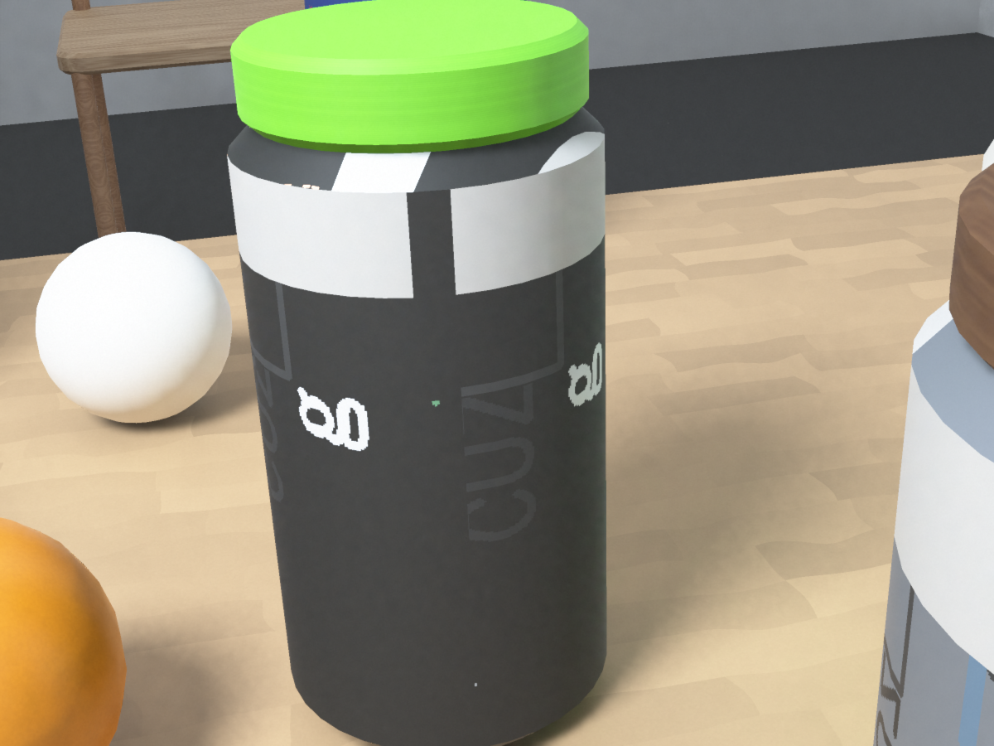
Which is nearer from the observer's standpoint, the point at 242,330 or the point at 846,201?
the point at 242,330

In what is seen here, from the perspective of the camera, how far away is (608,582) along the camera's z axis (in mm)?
319

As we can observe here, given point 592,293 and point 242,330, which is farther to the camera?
point 242,330

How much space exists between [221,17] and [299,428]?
1.94 meters

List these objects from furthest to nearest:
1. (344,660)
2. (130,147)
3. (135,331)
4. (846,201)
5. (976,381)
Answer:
(130,147) → (846,201) → (135,331) → (344,660) → (976,381)

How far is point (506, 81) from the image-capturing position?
8.33 inches

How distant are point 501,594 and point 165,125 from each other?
3.30 metres

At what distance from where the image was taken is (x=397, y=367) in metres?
0.22

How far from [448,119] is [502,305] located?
0.106 feet

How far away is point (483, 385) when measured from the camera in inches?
8.96

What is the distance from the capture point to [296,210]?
0.22 metres

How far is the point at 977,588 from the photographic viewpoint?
0.449ft

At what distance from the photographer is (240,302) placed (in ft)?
1.62

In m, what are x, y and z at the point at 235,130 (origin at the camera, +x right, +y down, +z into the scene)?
(-0.642, -0.595, 3.291)

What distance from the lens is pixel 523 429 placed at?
0.23 meters

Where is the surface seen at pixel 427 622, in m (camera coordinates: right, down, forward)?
(-0.013, 0.046, 0.245)

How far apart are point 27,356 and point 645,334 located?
21.1cm
